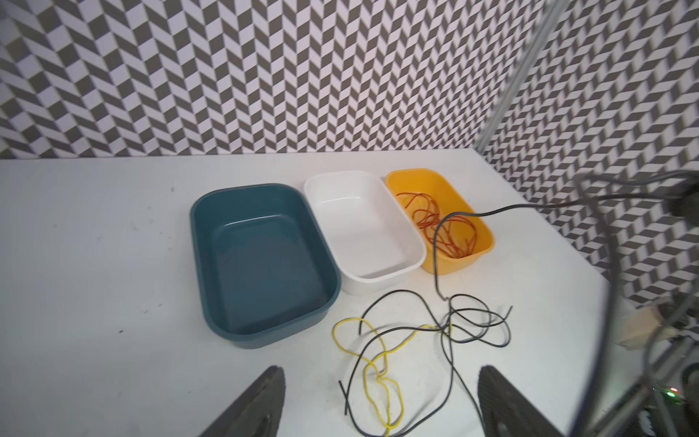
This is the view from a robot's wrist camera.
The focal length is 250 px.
**Give me the depth of the surface at (134, 341). A rough figure will do.**
33 centimetres.

**Depth of the surface at (395, 82) from the viewer? A rough figure will do.**
65 centimetres.

**Give me the range from the camera to the surface at (265, 339). A rough figure will do.**
30 centimetres.

**Checking: how far is the surface at (401, 243) from my camera right now? A rough figure will do.**
47 centimetres.

**100 centimetres: is the surface at (609, 105) farther than that from the camera?**
No.

**camera to the surface at (471, 318) distance pls
A rough figure will do.**
40 centimetres.

**From this vantage point, how far off is the surface at (437, 259)? A rough figure will do.**
42 centimetres.

